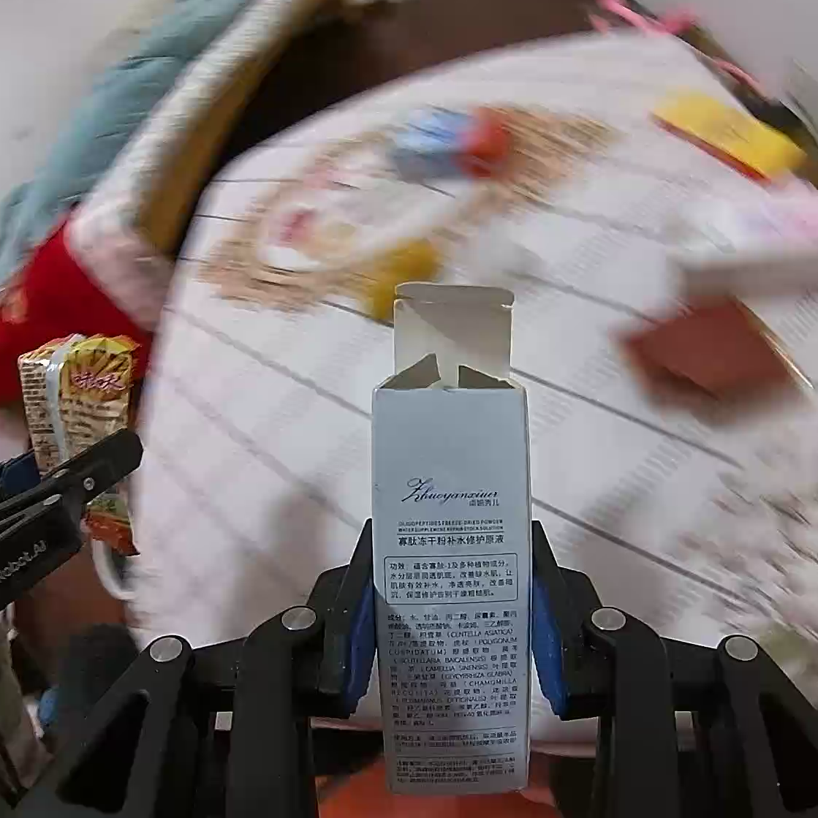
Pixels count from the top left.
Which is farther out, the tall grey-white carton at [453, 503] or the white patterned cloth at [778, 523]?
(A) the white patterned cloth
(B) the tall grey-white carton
(A) the white patterned cloth
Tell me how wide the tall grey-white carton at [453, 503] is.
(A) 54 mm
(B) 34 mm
(B) 34 mm
